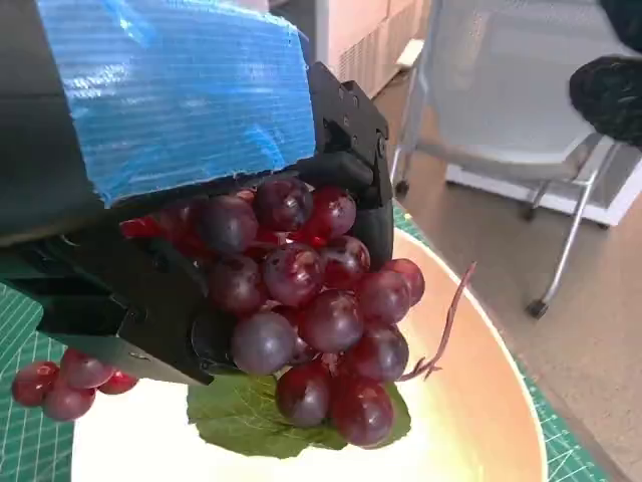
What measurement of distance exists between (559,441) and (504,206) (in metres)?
1.48

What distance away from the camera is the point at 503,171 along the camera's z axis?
1.01m

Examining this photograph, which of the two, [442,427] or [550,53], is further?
[550,53]

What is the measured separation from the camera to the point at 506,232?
144.8cm

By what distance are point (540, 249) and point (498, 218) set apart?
19.7 centimetres

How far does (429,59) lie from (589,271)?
92.1cm

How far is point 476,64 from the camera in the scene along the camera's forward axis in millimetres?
869

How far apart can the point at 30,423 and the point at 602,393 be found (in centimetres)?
120.3

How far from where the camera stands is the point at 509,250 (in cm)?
137.5

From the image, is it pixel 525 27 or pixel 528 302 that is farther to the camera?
pixel 528 302

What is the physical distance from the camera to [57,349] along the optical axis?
0.28m

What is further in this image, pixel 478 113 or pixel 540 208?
pixel 540 208

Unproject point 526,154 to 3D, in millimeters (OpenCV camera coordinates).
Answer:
(506, -219, 957)

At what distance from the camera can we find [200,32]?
6.2 cm

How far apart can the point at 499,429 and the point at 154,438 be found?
0.645 feet

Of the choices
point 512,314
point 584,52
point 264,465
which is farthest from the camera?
point 512,314

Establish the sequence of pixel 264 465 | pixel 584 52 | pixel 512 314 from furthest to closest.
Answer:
pixel 512 314, pixel 584 52, pixel 264 465

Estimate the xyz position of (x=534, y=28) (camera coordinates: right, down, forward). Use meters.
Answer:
(0.431, -0.431, 0.781)

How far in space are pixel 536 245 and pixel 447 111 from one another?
70.3 centimetres

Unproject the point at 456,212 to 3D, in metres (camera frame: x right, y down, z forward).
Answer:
(0.536, -0.122, 1.533)

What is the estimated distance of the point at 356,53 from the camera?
5.685 ft

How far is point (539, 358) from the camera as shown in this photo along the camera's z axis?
106.9cm

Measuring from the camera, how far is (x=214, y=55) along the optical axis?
0.06m
